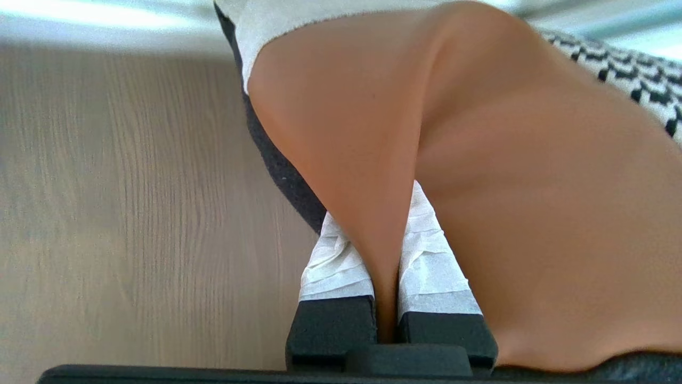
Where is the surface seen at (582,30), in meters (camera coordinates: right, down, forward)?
(0.338, -0.235, 0.477)

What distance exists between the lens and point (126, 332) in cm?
48.8

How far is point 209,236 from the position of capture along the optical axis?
51.9 cm

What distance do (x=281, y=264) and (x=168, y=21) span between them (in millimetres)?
374

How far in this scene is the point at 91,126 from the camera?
401 mm

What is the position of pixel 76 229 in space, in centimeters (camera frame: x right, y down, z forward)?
(-32.9, 3.7, 43.7)

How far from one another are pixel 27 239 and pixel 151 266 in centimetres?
13.9

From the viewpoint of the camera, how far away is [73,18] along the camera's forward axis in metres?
0.354

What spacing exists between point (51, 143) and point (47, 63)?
0.292 feet

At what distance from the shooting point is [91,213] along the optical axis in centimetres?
44.1

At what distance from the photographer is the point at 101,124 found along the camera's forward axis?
404 millimetres

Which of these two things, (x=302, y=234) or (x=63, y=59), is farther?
(x=302, y=234)

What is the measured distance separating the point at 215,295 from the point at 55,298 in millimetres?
195

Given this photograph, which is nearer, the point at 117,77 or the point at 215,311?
the point at 117,77

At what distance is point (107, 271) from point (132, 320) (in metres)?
0.080

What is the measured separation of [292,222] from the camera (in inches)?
22.69

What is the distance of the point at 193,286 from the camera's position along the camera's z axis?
519 mm

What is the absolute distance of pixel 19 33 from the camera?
13.24 inches

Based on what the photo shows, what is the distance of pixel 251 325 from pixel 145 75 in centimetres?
39.2

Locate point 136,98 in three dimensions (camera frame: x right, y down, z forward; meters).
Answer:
(-0.236, -0.118, 0.405)
